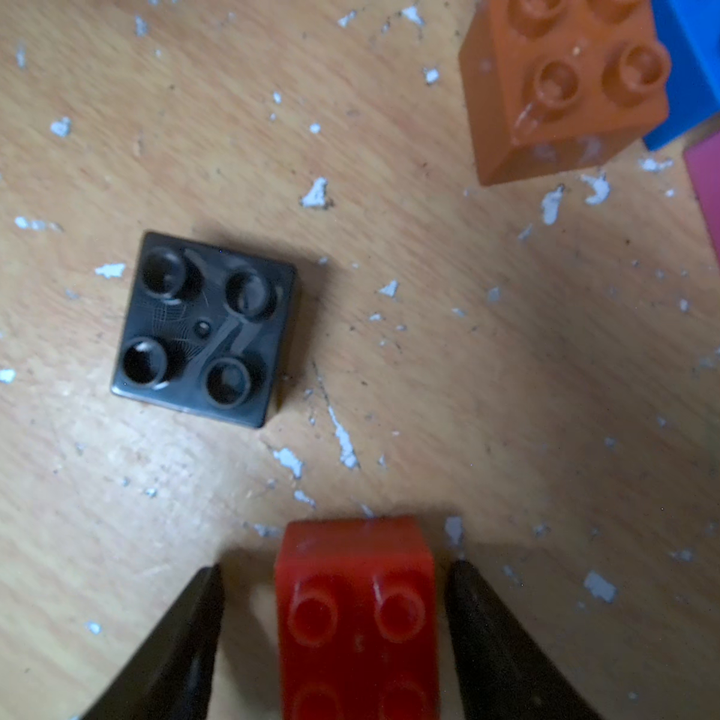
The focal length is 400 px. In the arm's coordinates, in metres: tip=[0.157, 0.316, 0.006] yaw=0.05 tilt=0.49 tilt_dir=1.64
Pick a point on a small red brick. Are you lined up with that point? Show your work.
Small red brick: pixel (354, 624)
Going straight down, the gripper lands at: (323, 586)
Gap right in the picture ≈ 0.006 m
Gap up in the picture ≈ 0.002 m
Picture right, in the arm's axes = (cos(yaw), sin(yaw)) = (cos(0.05), sin(0.05)) = (0.999, 0.050)
Picture up, in the arm's axes = (-sin(yaw), cos(yaw)) = (-0.050, 0.999)
Move = gap right * picture right + gap up * picture up = 0.006 * (0.999, 0.050) + 0.002 * (-0.050, 0.999) = (0.006, 0.002) m
Goal = tip + move = (0.157, 0.316) + (0.006, 0.002) = (0.163, 0.318) m
Length of the move = sqrt(0.006^2 + 0.002^2) = 0.006 m
Lined up (within 0.02 m)? 0.006 < 0.02, so yes
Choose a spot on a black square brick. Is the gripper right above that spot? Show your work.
Black square brick: pixel (205, 329)
Going straight down, the gripper lands at: (323, 586)
Gap right in the picture ≈ -0.024 m
Gap up in the picture ≈ 0.055 m
Picture right, in the arm's axes = (cos(yaw), sin(yaw)) = (cos(0.05), sin(0.05)) = (0.999, 0.050)
Picture up, in the arm's axes = (-sin(yaw), cos(yaw)) = (-0.050, 0.999)
Move = gap right * picture right + gap up * picture up = -0.024 * (0.999, 0.050) + 0.055 * (-0.050, 0.999) = (-0.027, 0.054) m
Goal = tip + move = (0.157, 0.316) + (-0.027, 0.054) = (0.130, 0.370) m
Length of the move = sqrt((-0.027)^2 + 0.054^2) = 0.060 m
Lined up (within 0.02 m)? 0.060 >= 0.02, so no
